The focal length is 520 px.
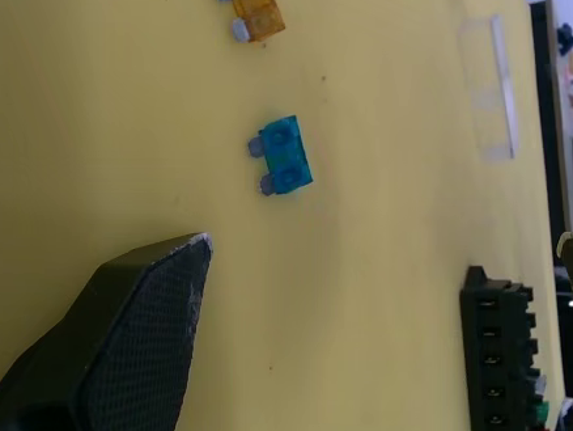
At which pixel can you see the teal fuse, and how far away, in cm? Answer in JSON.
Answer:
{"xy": [285, 155], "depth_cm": 12.6}

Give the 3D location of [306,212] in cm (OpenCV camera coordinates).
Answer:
(0.5, -0.1, 13.7)

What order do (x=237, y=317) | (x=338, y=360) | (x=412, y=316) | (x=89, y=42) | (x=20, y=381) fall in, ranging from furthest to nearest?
(x=412, y=316), (x=338, y=360), (x=237, y=317), (x=89, y=42), (x=20, y=381)

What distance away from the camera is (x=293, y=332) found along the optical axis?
126mm

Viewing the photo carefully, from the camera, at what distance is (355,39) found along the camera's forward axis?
6.98 inches

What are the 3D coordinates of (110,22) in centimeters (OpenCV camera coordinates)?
(-3.0, -3.3, 9.1)

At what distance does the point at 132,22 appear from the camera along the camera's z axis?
9.5 cm

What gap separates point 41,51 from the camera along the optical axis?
0.260ft

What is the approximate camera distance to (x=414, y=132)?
0.720ft

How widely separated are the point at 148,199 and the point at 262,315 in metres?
0.039

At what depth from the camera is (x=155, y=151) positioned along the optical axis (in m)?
0.096

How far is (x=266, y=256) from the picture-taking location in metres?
0.120

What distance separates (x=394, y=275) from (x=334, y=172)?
0.174 ft

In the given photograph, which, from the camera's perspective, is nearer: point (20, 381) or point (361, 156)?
point (20, 381)

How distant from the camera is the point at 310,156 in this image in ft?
0.465

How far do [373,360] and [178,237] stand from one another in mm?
91

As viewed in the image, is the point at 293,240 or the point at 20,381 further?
the point at 293,240
